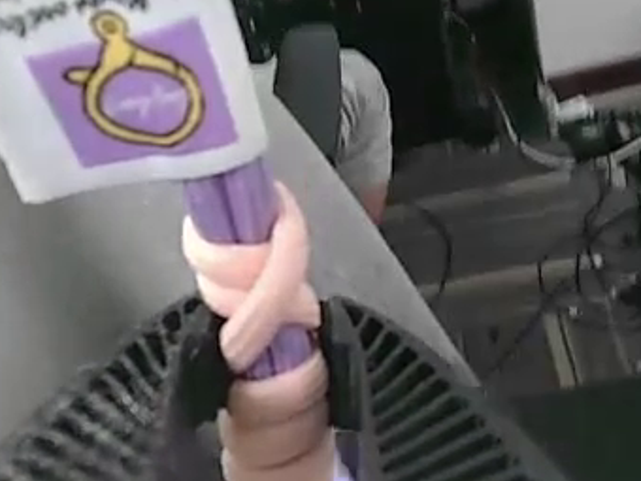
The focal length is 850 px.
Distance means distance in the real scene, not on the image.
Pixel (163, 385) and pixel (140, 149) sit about 3 centimeters from each other.
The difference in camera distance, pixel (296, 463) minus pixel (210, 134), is 3 centimeters.
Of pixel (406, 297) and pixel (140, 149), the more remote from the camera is pixel (406, 297).
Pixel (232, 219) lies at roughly 11 centimeters from the camera.
